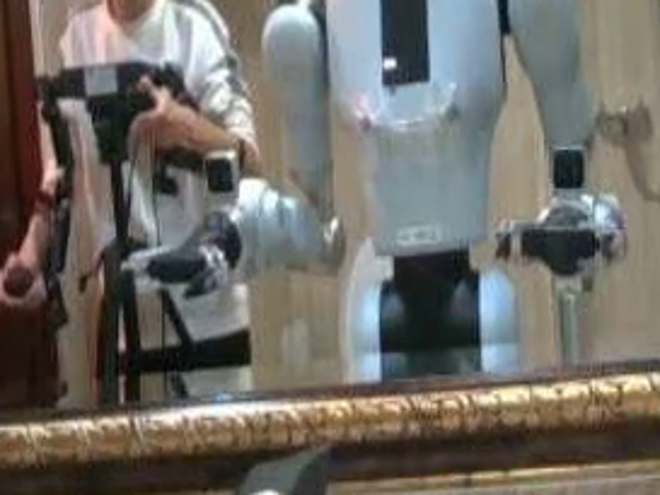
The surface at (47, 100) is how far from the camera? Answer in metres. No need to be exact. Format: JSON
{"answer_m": 1.8}
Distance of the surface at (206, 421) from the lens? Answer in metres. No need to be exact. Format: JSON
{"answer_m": 0.6}
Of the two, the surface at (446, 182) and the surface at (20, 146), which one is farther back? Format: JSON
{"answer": "surface at (20, 146)"}
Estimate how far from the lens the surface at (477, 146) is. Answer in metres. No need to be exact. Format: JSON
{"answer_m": 1.2}
